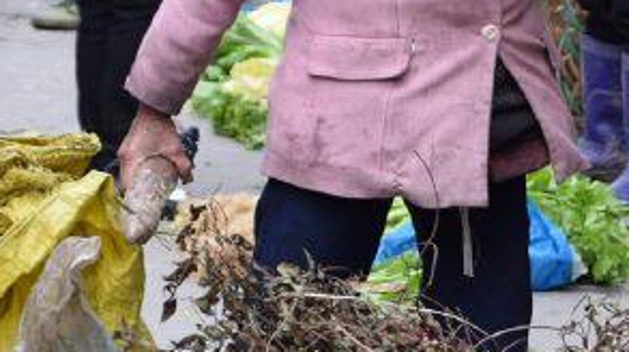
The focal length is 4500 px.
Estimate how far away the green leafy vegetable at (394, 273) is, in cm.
1103.9
